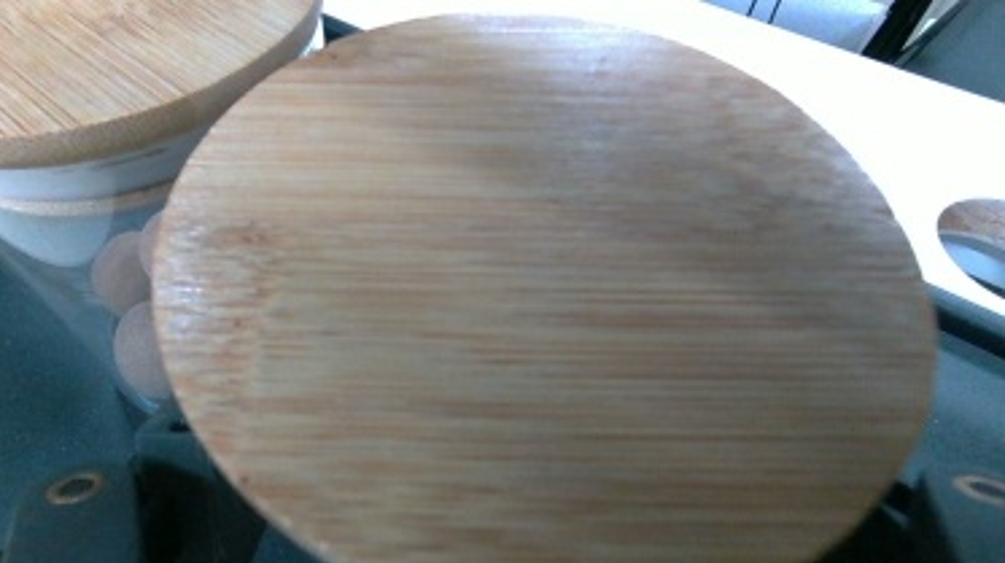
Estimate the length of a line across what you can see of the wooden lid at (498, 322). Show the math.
Real size: about 5.9 cm
Edges: (158, 309), (934, 339)
Size in pixels = sqrt((934 - 158)^2 + (339 - 309)^2) = 777 px
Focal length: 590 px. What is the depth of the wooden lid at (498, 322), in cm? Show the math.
Distance from the camera = focal length * real size / size in pixels = 590 * 5.9 / 777 = 4.5 cm
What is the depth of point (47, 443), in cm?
13.3
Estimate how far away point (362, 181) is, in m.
0.052
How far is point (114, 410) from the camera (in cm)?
13.8
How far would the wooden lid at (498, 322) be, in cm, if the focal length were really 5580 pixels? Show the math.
Distance from the camera = focal length * real size / size in pixels = 5580 * 5.9 / 777 = 42.4 cm
